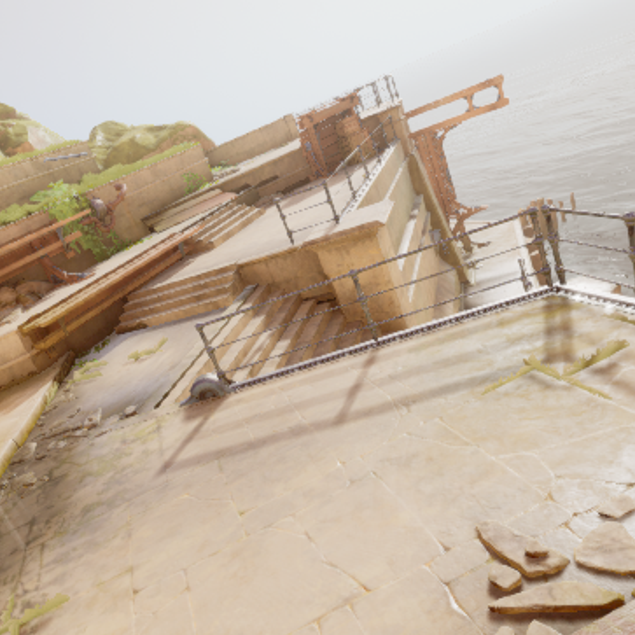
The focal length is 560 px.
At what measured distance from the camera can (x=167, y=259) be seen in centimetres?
1398

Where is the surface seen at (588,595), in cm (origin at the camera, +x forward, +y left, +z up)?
(331, -144, -152)

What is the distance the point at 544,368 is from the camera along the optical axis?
546 cm

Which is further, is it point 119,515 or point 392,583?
point 119,515

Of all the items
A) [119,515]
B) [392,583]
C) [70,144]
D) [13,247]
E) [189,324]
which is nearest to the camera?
[392,583]

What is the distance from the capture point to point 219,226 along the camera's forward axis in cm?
1564

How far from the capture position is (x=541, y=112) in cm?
6691

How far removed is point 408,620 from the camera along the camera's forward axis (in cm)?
349

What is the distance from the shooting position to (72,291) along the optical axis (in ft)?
40.3

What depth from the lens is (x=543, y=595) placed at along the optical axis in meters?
3.38

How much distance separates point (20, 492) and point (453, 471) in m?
5.31

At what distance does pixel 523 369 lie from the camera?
18.3 ft

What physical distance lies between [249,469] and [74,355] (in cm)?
721

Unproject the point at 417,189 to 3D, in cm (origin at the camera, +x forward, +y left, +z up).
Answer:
(2109, -342, 459)

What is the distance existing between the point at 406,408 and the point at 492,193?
40.1 m

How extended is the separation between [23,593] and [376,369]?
14.0ft

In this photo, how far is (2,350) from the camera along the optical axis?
10.3 m

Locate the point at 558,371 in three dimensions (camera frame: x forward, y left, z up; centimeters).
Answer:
(544, -211, -49)

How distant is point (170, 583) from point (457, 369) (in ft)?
11.4

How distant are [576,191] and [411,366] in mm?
34133

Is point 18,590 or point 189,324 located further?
point 189,324

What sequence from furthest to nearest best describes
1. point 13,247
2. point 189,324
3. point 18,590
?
point 13,247, point 189,324, point 18,590
